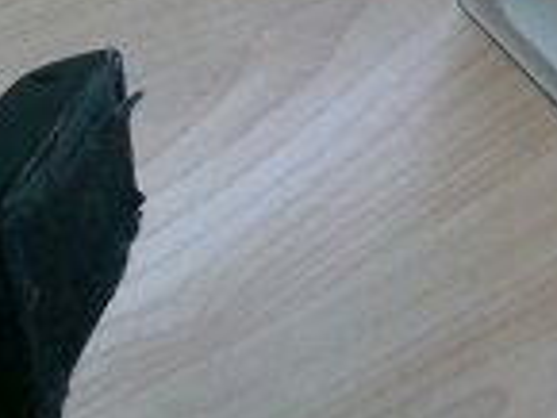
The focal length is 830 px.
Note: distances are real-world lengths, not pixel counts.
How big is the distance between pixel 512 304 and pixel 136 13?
14.8 centimetres

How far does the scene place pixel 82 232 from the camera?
3.64 inches

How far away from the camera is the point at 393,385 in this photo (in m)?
0.212

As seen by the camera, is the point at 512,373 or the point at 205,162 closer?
the point at 512,373

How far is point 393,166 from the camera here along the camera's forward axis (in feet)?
0.798

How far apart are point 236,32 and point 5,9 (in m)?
0.074

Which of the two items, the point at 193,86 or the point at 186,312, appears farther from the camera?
the point at 193,86

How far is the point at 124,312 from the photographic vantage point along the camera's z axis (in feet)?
0.721

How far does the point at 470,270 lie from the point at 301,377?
0.055 m

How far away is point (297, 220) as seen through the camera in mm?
234

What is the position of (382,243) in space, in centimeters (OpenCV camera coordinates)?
(2.9, 0.9, 23.1)

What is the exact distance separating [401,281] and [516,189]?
0.047 metres

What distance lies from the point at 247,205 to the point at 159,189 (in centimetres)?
2.5

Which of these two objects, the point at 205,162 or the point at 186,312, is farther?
the point at 205,162

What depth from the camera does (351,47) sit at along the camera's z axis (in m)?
0.265

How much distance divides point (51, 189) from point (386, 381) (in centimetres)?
14.5

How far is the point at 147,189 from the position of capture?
0.237 metres

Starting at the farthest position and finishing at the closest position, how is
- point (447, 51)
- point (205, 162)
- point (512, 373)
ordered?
point (447, 51), point (205, 162), point (512, 373)

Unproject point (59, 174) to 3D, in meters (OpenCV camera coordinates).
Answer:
(-0.022, -0.004, 0.086)

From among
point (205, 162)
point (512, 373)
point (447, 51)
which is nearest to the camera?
point (512, 373)

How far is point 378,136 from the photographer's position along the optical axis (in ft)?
0.816

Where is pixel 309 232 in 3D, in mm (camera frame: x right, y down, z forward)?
(9, 6, 232)

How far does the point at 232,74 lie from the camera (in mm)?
258
